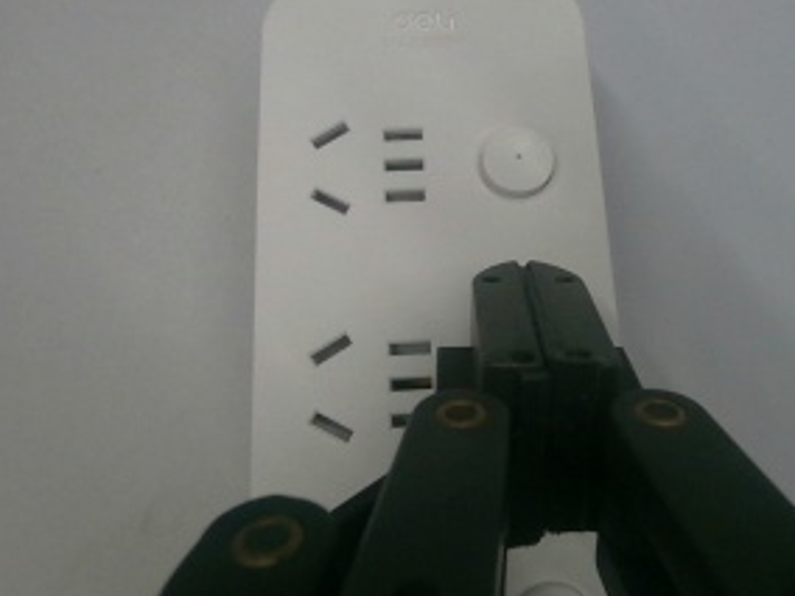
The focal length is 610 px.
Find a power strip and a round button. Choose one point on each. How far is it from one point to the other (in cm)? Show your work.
Power strip: pixel (429, 160), depth ≈ 11.7 cm
Round button: pixel (516, 152), depth ≈ 11.7 cm
Offset in the image plane ≈ 1.7 cm
Depth offset = 11.7 − 11.7 = 0.0 cm
Straight-line distance = √(offset in the image plane² + depth offset²) = √(1.7² + 0.0²) = 1.7 cm
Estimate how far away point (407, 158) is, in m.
0.12
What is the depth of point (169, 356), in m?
0.14
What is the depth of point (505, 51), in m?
0.12
